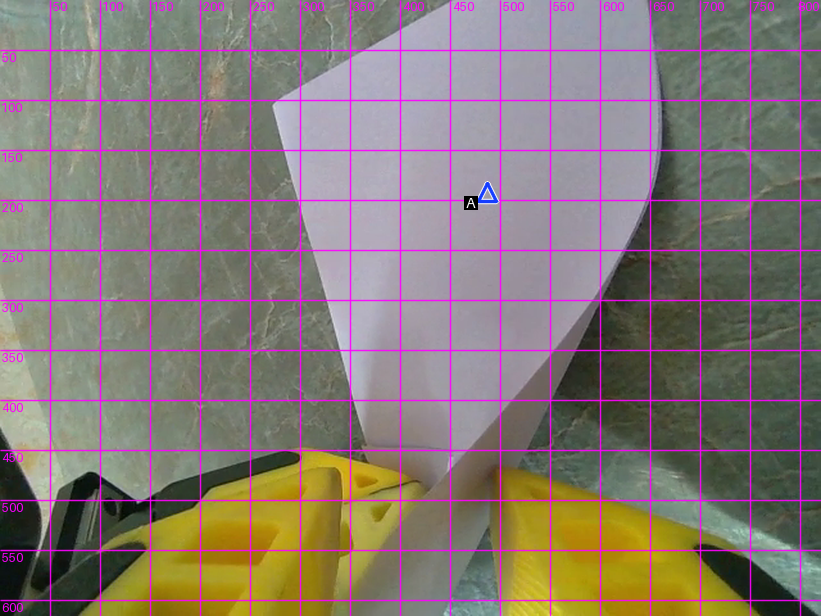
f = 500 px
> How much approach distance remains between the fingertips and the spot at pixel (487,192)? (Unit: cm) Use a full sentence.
For the fingertips to be even with the spot at pixel (487,192), the arm must advance 3.9 cm.
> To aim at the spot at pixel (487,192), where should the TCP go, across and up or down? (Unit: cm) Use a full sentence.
In the wrist camera view, aligning the jaws with the spot at pixel (487,192) takes a move of 1.5 cm to the right and 4.7 cm up.
